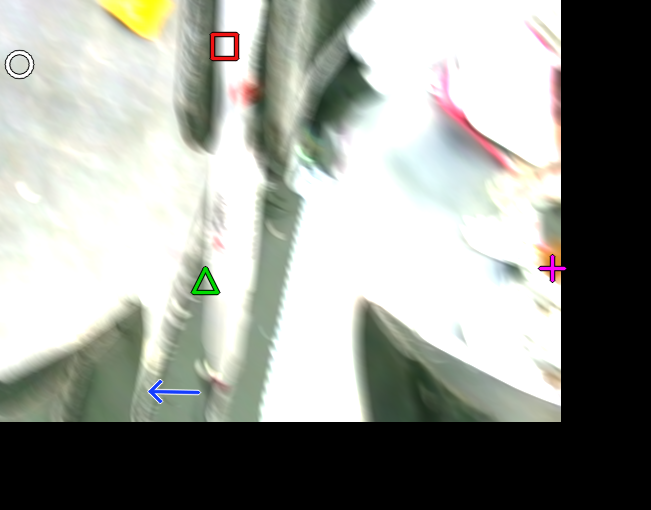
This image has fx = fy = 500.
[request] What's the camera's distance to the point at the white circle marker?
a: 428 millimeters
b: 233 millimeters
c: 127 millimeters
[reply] a
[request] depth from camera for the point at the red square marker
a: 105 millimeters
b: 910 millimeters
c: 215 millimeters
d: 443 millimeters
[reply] a
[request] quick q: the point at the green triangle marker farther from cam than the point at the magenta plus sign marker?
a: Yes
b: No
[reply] b
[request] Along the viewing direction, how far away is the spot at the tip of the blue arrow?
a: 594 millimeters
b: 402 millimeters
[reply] b
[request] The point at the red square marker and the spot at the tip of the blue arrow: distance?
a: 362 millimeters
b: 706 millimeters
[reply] a
